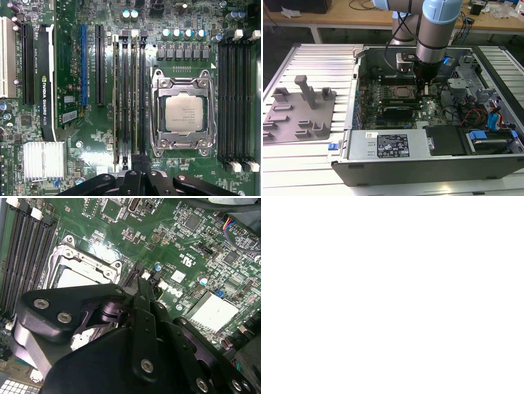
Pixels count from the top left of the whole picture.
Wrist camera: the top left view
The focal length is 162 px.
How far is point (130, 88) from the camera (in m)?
0.188
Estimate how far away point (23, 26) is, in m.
0.174
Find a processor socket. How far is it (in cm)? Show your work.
Pixel: (183, 112)
Edge pixels: (184, 92), (184, 134)
Apparent size = 134 − 92 = 42 px
Physical size ≈ 4.8 cm
Distance = focal length × physical size ÷ apparent size = 162 × 4.8 ÷ 42 = 18.5 cm
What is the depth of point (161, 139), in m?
0.186
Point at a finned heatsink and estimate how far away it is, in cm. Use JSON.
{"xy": [43, 160], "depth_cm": 17.8}
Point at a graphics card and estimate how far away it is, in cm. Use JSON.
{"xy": [47, 90], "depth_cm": 11.8}
